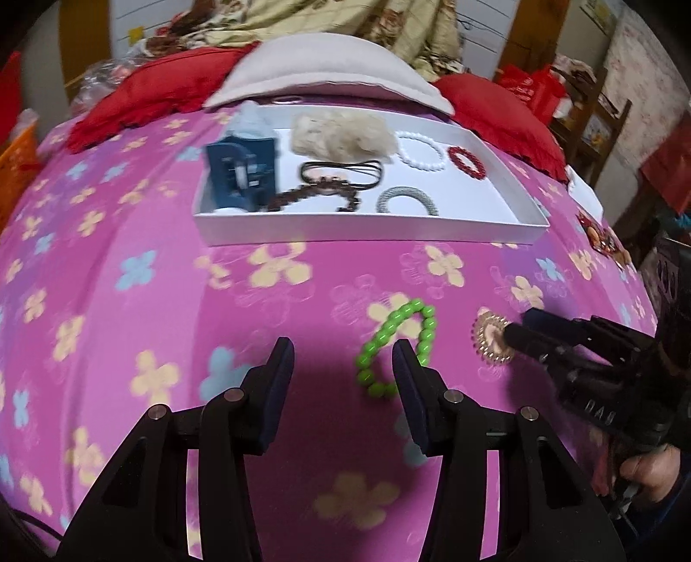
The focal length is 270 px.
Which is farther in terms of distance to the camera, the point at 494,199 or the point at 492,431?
the point at 494,199

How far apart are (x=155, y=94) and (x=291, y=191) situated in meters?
0.383

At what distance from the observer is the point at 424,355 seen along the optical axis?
0.513 ft

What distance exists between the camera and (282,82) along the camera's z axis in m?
0.320

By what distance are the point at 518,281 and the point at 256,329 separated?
0.739ft

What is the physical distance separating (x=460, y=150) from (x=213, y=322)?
37.5cm

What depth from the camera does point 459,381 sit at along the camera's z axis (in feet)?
0.500

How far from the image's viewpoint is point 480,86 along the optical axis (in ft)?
1.351

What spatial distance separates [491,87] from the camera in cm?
41.3

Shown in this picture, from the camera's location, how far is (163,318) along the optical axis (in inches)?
5.76

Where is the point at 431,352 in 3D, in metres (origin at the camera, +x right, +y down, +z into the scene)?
(0.058, 0.045, 0.162)

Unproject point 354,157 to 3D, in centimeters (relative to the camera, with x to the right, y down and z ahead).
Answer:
(1.3, -12.8, 25.0)

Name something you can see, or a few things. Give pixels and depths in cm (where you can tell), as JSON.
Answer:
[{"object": "green bead bracelet", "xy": [386, 332]}, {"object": "white tray", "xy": [367, 227], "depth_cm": 19.2}, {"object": "gold coil hair tie", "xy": [490, 340]}]

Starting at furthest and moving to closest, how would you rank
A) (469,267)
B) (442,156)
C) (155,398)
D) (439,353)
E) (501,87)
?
(501,87) → (442,156) → (469,267) → (439,353) → (155,398)

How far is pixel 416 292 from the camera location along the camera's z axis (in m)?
0.186

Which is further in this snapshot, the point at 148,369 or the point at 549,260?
the point at 549,260

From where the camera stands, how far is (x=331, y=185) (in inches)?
8.79

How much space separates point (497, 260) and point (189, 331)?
0.842 ft
